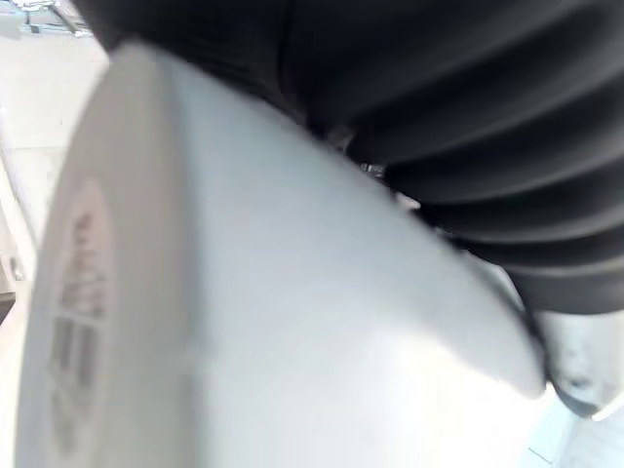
Prompt: Who is nearer to the camera, point (x=56, y=409) or point (x=540, y=357)?
Response: Point (x=56, y=409)

Prompt: how far point (x=97, y=269) from point (x=410, y=220)
Response: 0.066 m

Prompt: Does point (x=411, y=327) sit beyond the 0.037 m mark from the camera?
Response: Yes

Prompt: i need the depth for point (x=410, y=220)
Response: 0.067 m

Prompt: Could you tell me how far apart point (x=56, y=409) and point (x=260, y=166) really are?
Response: 0.070 m

Prompt: Based on this photo, what's the distance between point (x=411, y=327) and point (x=471, y=383)?
Response: 0.026 m

